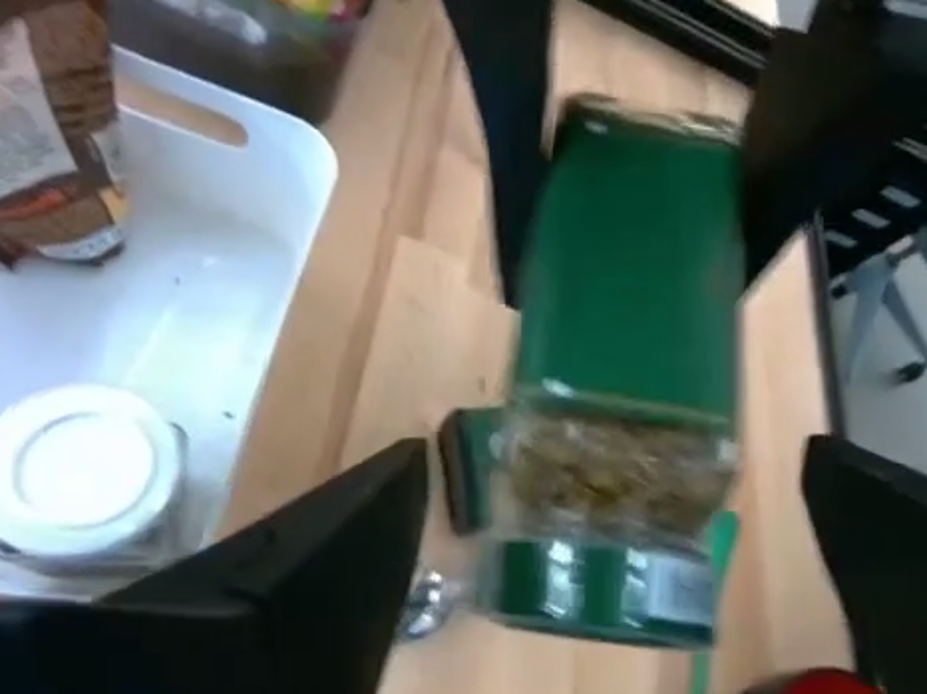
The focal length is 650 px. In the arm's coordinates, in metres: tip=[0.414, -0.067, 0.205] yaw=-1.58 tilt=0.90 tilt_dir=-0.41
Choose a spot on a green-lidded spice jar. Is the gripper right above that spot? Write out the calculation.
Green-lidded spice jar: at (613, 482)
Spot straight below the gripper: (618, 462)
Gap right in the image ≈ -0.001 m
Gap up in the image ≈ -0.004 m
Image right, in the arm's axes = (cos(yaw), sin(yaw)) = (cos(-1.58), sin(-1.58)) = (-0.009, -1.000)
Image up, in the arm's axes = (-sin(yaw), cos(yaw)) = (1.000, -0.009)
Move = gap right × image right + gap up × image up = -0.001 × (-0.009, -1.000) + (-0.004) × (1.000, -0.009) = (-0.004, 0.001) m
Target = tip + move = (0.414, -0.067) + (-0.004, 0.001) = (0.410, -0.066) m
Distance to move = √((-0.004)² + 0.001²) = 0.004 m
Lined up (within 0.02 m)? 0.004 < 0.02, so yes
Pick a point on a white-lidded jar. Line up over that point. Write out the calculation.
White-lidded jar: at (72, 484)
Spot straight below the gripper: (618, 462)
Gap right in the image ≈ -0.097 m
Gap up in the image ≈ 0.009 m (measured parallel to the ground, though from here the point appears below the landing spot)
Image right, in the arm's axes = (cos(yaw), sin(yaw)) = (cos(-1.58), sin(-1.58)) = (-0.009, -1.000)
Image up, in the arm's axes = (-sin(yaw), cos(yaw)) = (1.000, -0.009)
Move = gap right × image right + gap up × image up = -0.097 × (-0.009, -1.000) + 0.009 × (1.000, -0.009) = (0.010, 0.097) m
Target = tip + move = (0.414, -0.067) + (0.010, 0.097) = (0.424, 0.030) m
Distance to move = √(0.010² + 0.097²) = 0.098 m
Already lined up (within 0.02 m)? 0.098 ≥ 0.02, so no
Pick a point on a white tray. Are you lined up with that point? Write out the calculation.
White tray: at (158, 325)
Spot straight below the gripper: (618, 462)
Gap right in the image ≈ -0.108 m
Gap up in the image ≈ 0.105 m
Image right, in the arm's axes = (cos(yaw), sin(yaw)) = (cos(-1.58), sin(-1.58)) = (-0.009, -1.000)
Image up, in the arm's axes = (-sin(yaw), cos(yaw)) = (1.000, -0.009)
Move = gap right × image right + gap up × image up = -0.108 × (-0.009, -1.000) + 0.105 × (1.000, -0.009) = (0.106, 0.107) m
Target = tip + move = (0.414, -0.067) + (0.106, 0.107) = (0.520, 0.040) m
Distance to move = √(0.106² + 0.107²) = 0.151 m
Lined up (within 0.02 m)? 0.151 ≥ 0.02, so no
